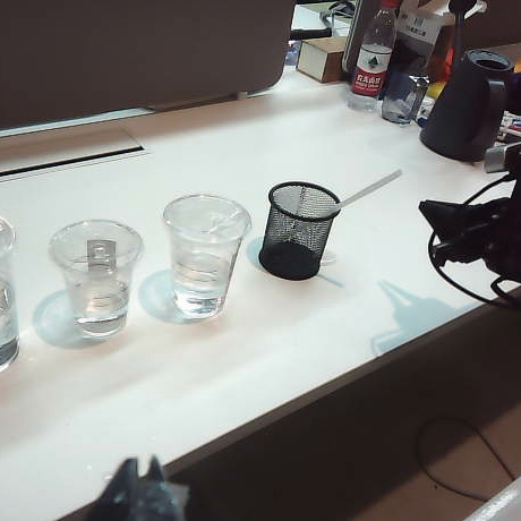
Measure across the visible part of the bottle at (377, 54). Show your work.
Real size ≈ 6.1 cm
Endpoints: (361, 50), (389, 58)
Size in the image = √((389 − 361)² + (58 − 50)²) = 29 px
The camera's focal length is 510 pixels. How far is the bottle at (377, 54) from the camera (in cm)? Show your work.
Depth = focal length × real size / size in the image = 510 × 6.1 / 29 = 107.3 cm
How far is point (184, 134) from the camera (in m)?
1.008
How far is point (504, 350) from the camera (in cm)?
170.1
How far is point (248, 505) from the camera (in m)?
1.226
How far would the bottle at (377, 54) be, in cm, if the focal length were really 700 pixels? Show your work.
Depth = focal length × real size / size in the image = 700 × 6.1 / 29 = 147.2 cm
